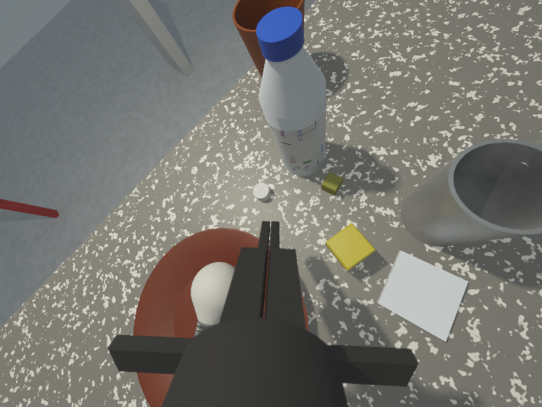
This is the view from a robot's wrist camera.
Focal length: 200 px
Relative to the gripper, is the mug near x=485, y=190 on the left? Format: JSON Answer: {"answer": false}
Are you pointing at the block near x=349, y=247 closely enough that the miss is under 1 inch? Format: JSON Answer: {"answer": false}
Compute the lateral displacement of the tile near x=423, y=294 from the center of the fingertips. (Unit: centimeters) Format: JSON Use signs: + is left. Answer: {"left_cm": -15.4}
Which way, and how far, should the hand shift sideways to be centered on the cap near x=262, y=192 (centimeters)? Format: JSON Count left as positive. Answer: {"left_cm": 1.5}
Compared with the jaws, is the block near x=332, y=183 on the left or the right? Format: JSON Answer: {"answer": "right"}
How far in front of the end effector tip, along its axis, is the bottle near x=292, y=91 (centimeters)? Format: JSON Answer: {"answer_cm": 0.7}
